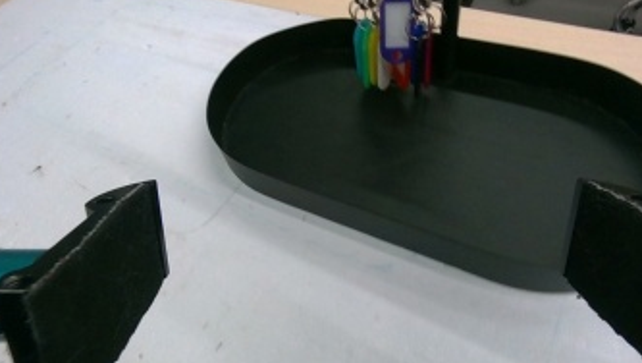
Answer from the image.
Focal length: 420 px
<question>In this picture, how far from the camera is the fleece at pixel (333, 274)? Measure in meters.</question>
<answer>No fleece visible.</answer>
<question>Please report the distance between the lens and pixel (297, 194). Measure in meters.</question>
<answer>0.252</answer>
